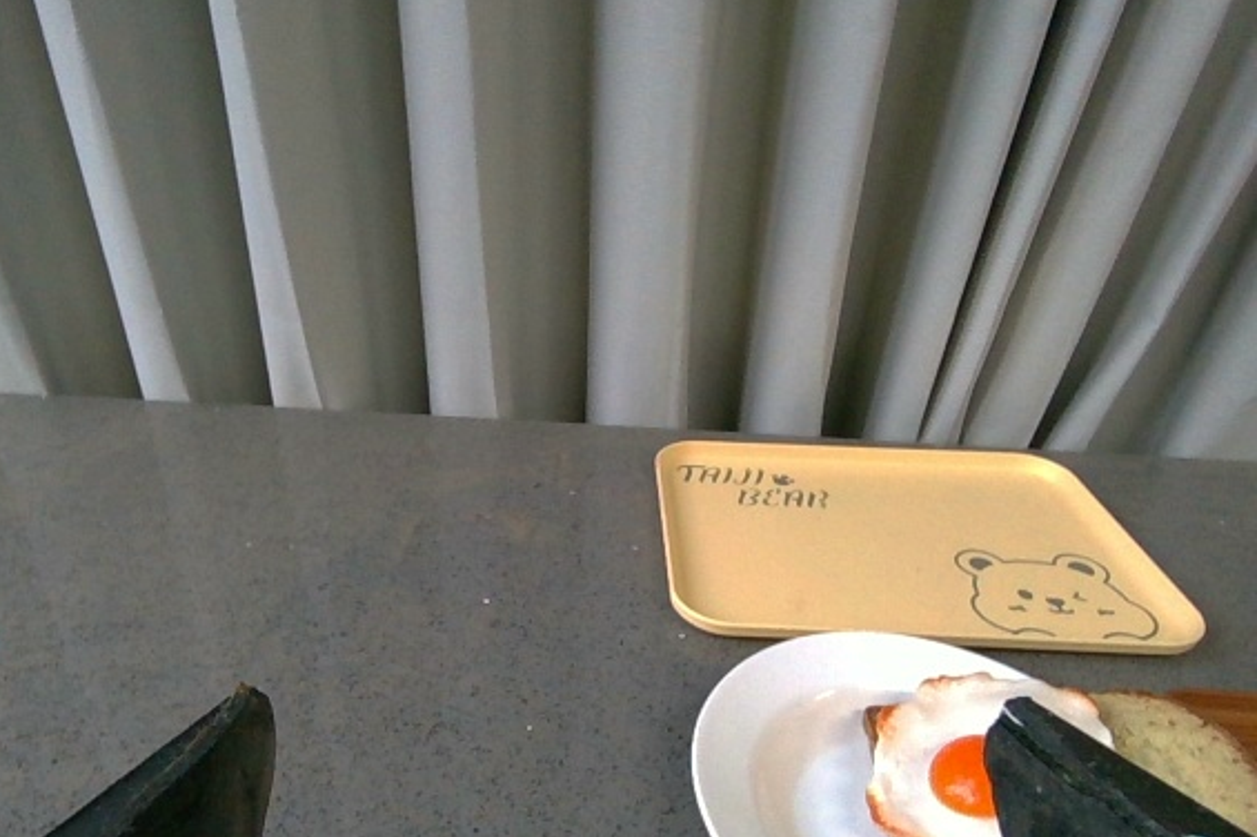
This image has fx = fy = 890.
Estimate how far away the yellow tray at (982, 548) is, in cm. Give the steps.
Real size ≈ 30.4 cm
Opposite edges: (665, 534), (1149, 556)
Apparent size = sqrt((1149 - 665)^2 + (556 - 534)^2) = 484 px
Depth = focal length * real size / apparent size = 890 * 30.4 / 484 = 55.9 cm
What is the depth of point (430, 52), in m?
0.563
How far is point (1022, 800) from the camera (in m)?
0.094
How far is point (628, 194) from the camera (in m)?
0.614
